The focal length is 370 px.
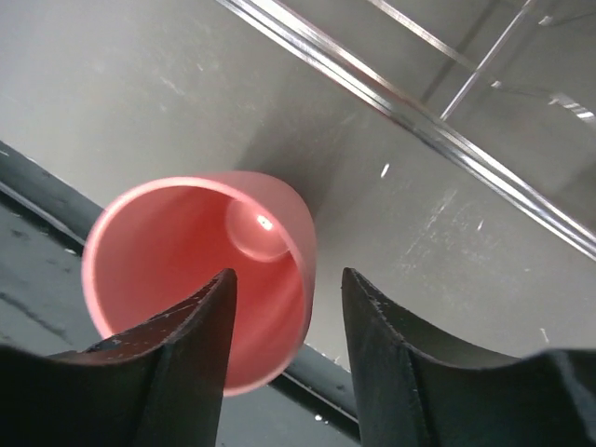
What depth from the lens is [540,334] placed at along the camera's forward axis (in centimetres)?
21.3

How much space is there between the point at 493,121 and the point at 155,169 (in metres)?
0.194

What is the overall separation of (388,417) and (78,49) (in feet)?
0.813

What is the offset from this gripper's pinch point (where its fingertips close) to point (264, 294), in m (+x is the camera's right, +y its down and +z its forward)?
(-0.013, 0.014, 0.037)

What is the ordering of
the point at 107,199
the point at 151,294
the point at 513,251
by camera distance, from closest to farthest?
the point at 151,294 → the point at 513,251 → the point at 107,199

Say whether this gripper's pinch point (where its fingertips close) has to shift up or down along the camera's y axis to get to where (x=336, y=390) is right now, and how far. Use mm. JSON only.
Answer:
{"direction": "down", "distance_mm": 95}

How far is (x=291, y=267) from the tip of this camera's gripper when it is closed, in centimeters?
5.6

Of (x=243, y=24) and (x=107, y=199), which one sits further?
(x=107, y=199)

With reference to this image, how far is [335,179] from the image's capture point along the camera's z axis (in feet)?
0.685

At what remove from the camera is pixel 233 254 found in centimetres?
21.7

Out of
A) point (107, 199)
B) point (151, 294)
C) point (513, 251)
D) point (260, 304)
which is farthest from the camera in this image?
point (107, 199)

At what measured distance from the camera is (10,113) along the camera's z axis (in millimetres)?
229

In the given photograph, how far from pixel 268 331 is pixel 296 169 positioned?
98mm

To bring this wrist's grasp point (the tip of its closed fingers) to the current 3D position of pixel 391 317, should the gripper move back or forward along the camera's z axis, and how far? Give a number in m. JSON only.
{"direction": "back", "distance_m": 0.055}

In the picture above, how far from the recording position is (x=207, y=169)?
0.219 meters

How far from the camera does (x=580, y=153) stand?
0.186 metres

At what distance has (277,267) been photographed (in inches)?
8.39

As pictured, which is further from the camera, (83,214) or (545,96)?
(83,214)

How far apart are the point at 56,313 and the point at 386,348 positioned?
0.264 metres

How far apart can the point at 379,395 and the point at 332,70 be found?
0.542ft

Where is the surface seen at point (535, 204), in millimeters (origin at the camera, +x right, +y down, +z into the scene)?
(128, -12, 196)

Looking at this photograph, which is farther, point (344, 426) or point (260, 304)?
point (344, 426)

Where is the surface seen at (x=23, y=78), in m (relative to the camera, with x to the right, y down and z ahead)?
(-0.169, -0.091, 0.222)

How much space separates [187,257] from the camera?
176 millimetres

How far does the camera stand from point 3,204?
0.808 ft

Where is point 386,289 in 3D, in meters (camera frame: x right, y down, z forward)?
(0.053, 0.038, 0.221)

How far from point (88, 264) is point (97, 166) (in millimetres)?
132
